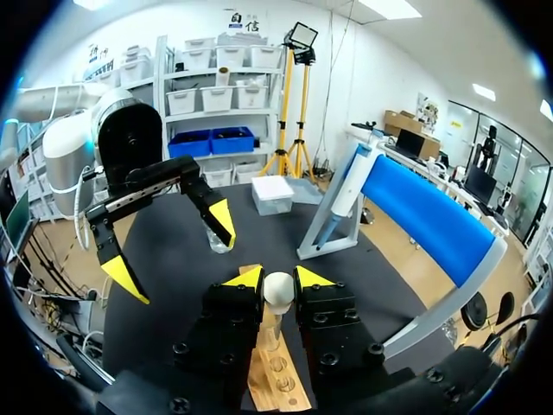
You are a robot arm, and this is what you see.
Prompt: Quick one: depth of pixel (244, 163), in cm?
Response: The distance from the camera to pixel (244, 163) is 213.6 cm.

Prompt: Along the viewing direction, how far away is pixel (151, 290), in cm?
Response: The range from the camera to pixel (151, 290) is 28.4 cm.

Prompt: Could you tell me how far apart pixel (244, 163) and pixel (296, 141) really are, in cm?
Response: The direct distance between pixel (244, 163) and pixel (296, 141) works out to 68.3 cm.

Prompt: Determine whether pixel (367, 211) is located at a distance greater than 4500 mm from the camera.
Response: no

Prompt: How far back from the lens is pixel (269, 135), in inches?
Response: Pixel (269, 135) sits 84.9 in from the camera.

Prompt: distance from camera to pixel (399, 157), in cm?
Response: The camera sees pixel (399, 157) at a depth of 151.4 cm.

